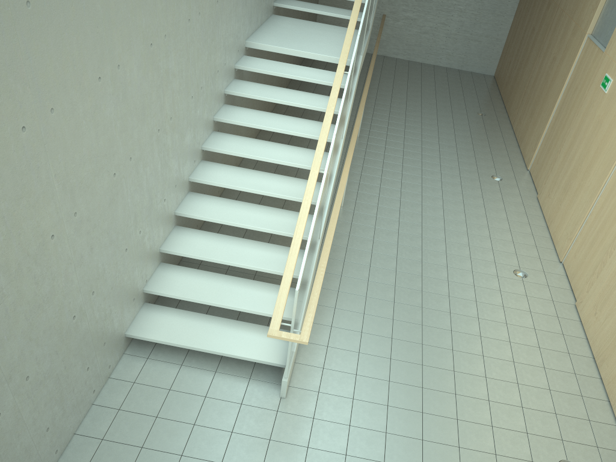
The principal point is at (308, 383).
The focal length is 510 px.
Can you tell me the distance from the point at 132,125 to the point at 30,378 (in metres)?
2.16

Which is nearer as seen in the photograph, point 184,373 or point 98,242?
point 98,242

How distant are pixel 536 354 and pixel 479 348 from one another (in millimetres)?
628

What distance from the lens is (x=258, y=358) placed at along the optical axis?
467 cm

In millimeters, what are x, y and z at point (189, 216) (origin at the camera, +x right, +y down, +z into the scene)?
(-1242, -1756, 5370)

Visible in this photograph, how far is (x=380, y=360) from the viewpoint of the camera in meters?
5.10

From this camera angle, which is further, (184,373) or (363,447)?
(184,373)

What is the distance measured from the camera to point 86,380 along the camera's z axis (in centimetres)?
410

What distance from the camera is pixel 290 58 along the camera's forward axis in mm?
10270

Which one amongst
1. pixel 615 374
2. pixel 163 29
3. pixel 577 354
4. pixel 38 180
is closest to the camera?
pixel 38 180

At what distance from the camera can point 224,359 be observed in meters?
4.85

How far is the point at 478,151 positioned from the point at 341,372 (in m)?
6.67

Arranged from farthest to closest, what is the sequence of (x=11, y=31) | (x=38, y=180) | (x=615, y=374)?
1. (x=615, y=374)
2. (x=38, y=180)
3. (x=11, y=31)

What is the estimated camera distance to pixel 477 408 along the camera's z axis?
4.80m

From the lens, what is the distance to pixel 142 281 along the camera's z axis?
487 centimetres

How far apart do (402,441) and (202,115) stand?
4.17 meters

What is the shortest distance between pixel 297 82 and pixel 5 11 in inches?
378

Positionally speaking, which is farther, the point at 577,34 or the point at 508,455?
the point at 577,34

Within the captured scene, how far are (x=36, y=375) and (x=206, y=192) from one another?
12.6 ft

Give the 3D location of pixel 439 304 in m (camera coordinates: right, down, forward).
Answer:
(1.51, -0.92, 5.89)

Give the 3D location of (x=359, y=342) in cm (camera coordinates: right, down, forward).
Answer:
(53, -43, 525)

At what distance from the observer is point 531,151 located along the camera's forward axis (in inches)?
353

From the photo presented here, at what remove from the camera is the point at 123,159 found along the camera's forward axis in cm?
398
